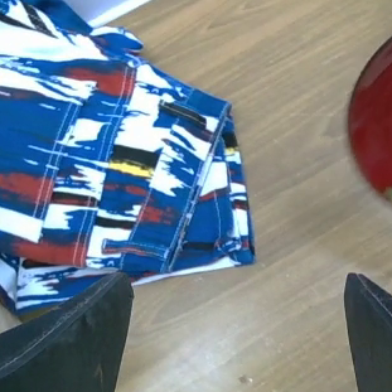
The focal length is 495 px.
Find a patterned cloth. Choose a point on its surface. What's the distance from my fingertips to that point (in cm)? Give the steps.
Where the fingertips would meet: at (236, 285), depth ≈ 14.9 cm
Patterned cloth: at (86, 185), depth ≈ 44.0 cm
Forward = object depth - fingertip depth = 44.0 - 14.9 = 29.1 cm
Right of the fingertips ≈ -14.7 cm
Down from the fingertips ≈ -5.2 cm
Distance = sqrt(forward^2 + right^2 + down^2) = sqrt(29.1^2 + (-14.7)^2 + (-5.2)^2) = 33.0 cm
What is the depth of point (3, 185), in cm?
43.4
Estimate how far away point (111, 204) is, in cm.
44.5
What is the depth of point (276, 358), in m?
0.45
